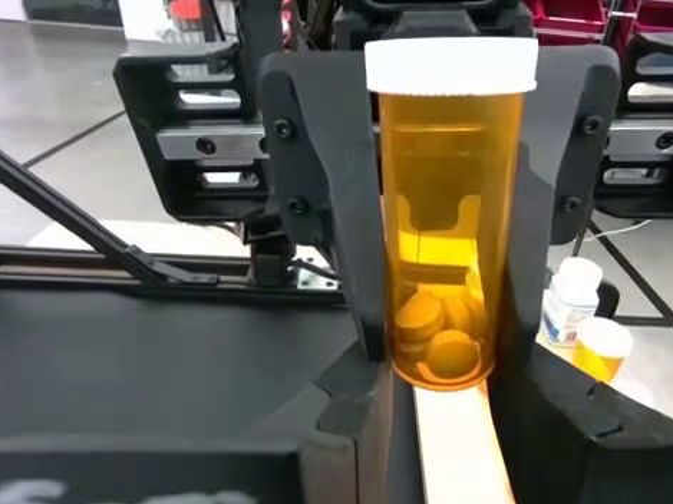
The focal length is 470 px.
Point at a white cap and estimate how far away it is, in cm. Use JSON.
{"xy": [415, 65], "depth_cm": 6.7}
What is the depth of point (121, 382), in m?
0.448
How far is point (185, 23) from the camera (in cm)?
217.7
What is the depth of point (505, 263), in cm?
8.9
